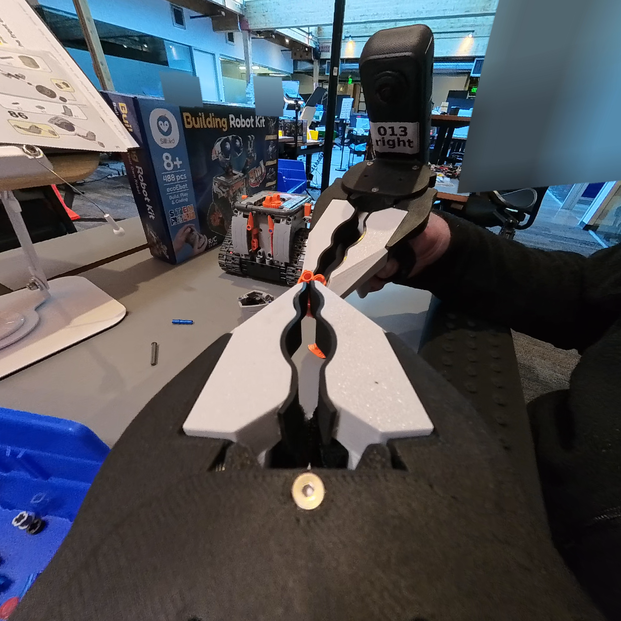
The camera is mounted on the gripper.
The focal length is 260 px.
<question>delta depth the spot at (447, 279) vs the spot at (359, 374)?
A) 4.9 inches B) 8.7 inches</question>
<answer>B) 8.7 inches</answer>
<question>Please compute the straight-line distance between the spot at (265, 162) and the spot at (397, 340).
A) 11.3 inches B) 22.8 inches C) 16.1 inches D) 32.2 inches</question>
<answer>B) 22.8 inches</answer>
<question>From the camera, how far is the spot at (419, 285)?
A) 12.4 inches B) 19.1 inches</question>
<answer>A) 12.4 inches</answer>
